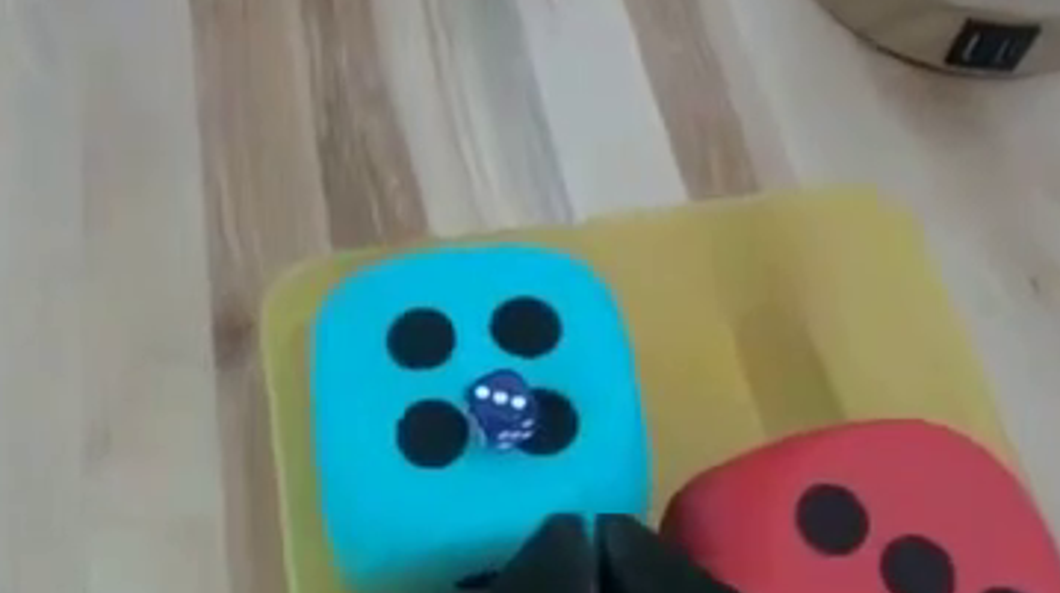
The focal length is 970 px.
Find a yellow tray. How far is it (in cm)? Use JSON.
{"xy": [783, 305], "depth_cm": 33.9}
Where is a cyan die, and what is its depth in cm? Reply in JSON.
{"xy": [450, 314], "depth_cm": 24.0}
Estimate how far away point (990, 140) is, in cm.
37.4
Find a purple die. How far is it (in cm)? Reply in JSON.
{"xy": [503, 402], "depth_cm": 21.5}
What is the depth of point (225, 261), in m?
0.34
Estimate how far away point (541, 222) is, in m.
0.35
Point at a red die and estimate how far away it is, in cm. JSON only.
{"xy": [869, 526], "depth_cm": 21.9}
